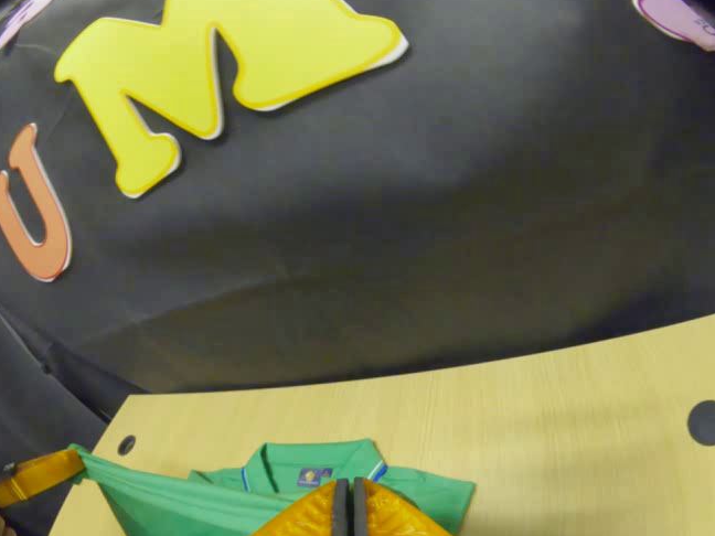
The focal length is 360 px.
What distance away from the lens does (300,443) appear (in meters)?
0.369

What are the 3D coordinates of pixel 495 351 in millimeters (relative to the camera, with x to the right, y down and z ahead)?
(162, 104, 377)

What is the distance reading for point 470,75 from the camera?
0.711ft

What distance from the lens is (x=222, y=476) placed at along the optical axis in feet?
1.144

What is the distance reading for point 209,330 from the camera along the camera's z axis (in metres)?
0.442

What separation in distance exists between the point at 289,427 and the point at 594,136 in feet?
1.586

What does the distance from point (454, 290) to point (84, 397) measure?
3.205 feet

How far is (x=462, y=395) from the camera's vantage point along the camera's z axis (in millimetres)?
353

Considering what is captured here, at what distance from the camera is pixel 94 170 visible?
13.19 inches

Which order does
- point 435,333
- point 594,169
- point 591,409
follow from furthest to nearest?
point 435,333 → point 591,409 → point 594,169

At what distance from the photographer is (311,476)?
1.032ft

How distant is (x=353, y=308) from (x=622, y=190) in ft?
0.981

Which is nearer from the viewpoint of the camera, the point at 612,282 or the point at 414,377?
the point at 612,282

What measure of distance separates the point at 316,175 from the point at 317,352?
250mm

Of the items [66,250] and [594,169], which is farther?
[66,250]

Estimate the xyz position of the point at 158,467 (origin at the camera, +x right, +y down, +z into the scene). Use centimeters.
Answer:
(-31.3, 33.4, 40.0)

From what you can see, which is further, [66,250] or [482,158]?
[66,250]

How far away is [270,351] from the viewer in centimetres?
44.4

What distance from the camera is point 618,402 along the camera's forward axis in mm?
256

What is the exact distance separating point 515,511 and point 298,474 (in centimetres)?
23.6

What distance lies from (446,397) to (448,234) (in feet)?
0.674

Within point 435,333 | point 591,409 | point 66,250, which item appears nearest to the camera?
point 591,409

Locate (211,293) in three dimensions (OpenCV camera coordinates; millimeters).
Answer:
(-176, 31, 402)
